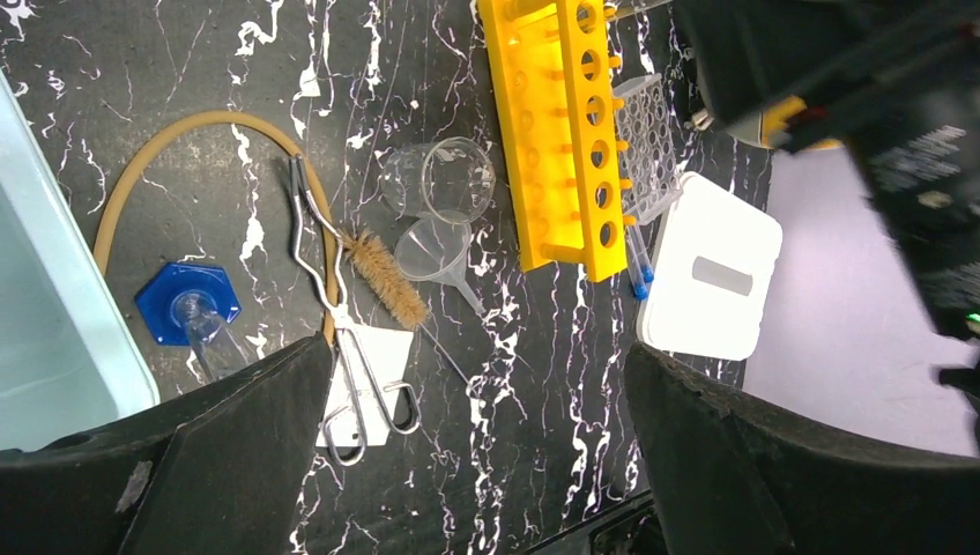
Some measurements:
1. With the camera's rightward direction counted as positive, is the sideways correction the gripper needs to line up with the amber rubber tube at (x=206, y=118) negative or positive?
negative
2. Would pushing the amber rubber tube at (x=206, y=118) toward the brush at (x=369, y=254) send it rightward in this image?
yes
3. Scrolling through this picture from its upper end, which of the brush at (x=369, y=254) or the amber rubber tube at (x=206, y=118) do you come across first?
the amber rubber tube
